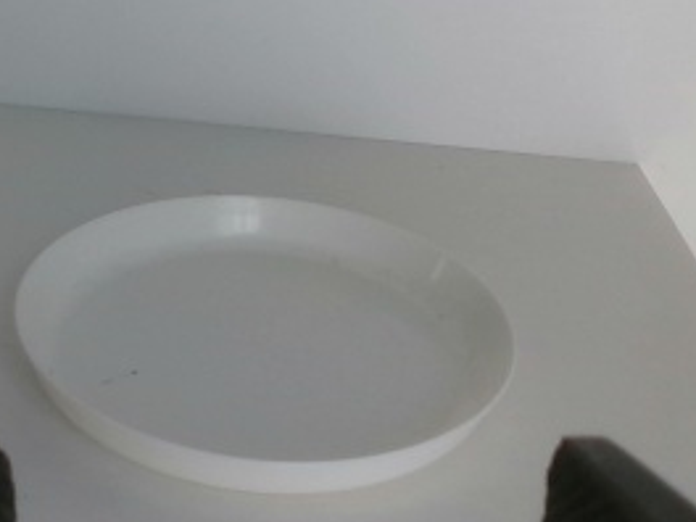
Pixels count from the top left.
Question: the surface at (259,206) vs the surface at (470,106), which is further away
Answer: surface at (470,106)

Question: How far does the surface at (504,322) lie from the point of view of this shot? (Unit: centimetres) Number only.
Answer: 45.8

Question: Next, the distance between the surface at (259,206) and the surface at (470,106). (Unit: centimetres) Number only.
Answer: 17.3

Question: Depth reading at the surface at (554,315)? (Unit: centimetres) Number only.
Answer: 51.0

